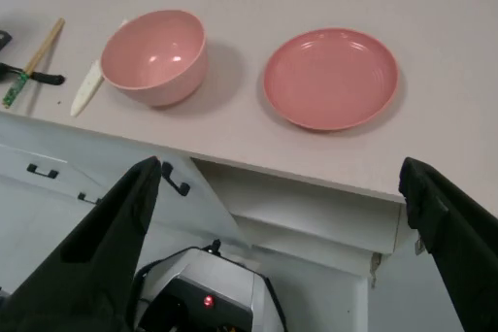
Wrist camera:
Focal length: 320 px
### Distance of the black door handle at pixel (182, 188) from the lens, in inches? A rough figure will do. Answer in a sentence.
I'd estimate 23 inches.

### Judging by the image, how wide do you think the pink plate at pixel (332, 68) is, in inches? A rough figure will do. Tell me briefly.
The pink plate at pixel (332, 68): about 7 inches.

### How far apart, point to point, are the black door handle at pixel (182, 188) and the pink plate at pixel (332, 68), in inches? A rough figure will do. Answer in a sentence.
I get 13 inches.

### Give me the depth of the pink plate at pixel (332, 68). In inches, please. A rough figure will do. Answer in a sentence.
I'd say 17 inches.

